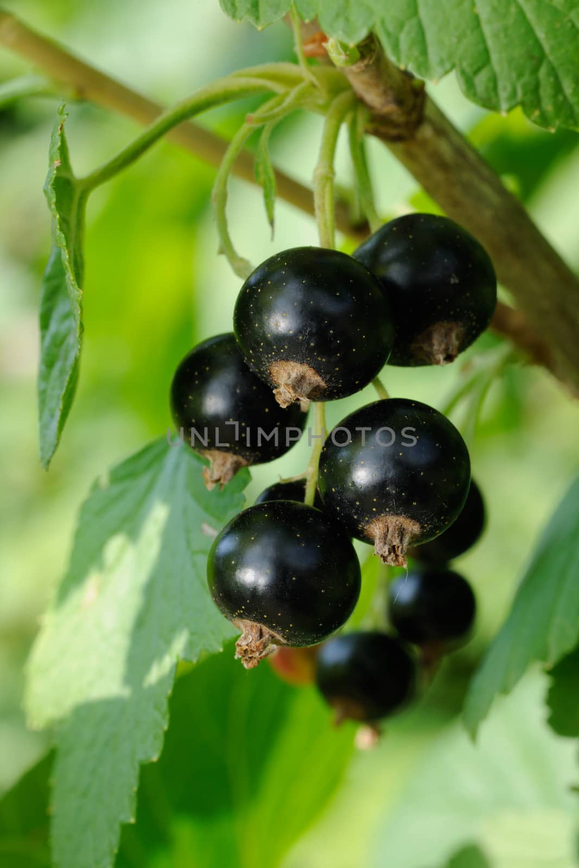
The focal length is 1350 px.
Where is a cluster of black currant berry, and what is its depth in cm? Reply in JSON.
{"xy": [358, 458], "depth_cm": 9.8}
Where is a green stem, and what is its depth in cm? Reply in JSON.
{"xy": [176, 117], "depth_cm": 11.4}
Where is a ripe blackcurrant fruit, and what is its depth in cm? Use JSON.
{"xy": [394, 474], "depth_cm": 9.8}
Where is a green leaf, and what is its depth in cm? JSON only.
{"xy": [59, 295], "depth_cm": 11.6}
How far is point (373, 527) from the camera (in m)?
0.099
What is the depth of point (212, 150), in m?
0.152
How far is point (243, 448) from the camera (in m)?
0.110
